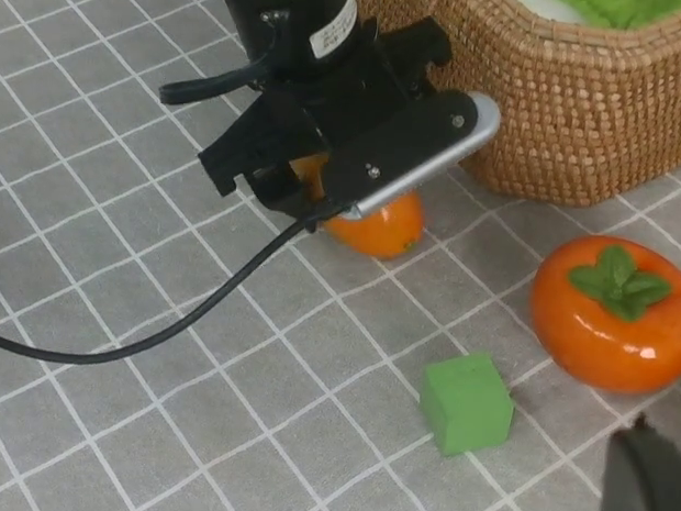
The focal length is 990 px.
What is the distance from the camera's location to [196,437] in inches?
20.07

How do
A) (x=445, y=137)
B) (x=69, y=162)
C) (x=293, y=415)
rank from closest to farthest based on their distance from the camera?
1. (x=445, y=137)
2. (x=293, y=415)
3. (x=69, y=162)

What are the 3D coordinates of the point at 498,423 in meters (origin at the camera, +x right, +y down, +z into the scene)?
(0.078, 0.083, 0.498)

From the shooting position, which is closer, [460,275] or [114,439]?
[114,439]

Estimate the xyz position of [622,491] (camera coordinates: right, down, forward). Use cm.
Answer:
(2.8, 2.3, 10.0)

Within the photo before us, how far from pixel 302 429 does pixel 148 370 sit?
9.1 centimetres

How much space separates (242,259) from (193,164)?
88 mm

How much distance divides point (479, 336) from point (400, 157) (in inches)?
5.55

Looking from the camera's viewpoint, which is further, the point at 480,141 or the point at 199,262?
the point at 199,262

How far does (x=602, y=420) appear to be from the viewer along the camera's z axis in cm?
52.6

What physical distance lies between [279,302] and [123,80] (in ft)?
0.74

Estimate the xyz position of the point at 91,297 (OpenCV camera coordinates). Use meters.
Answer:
(-0.143, 0.024, 0.568)

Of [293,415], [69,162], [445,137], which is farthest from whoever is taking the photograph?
[69,162]

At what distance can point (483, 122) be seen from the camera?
462 mm

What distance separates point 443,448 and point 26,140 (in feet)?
1.13

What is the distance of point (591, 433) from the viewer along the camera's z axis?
521 millimetres

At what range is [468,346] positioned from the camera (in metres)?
0.55

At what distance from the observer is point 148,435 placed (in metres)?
0.51

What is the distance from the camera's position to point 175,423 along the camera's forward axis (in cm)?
51.5

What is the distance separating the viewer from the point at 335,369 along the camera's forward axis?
541 mm

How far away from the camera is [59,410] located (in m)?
0.52

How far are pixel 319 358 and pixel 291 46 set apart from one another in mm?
178

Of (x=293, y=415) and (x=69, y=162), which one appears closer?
(x=293, y=415)
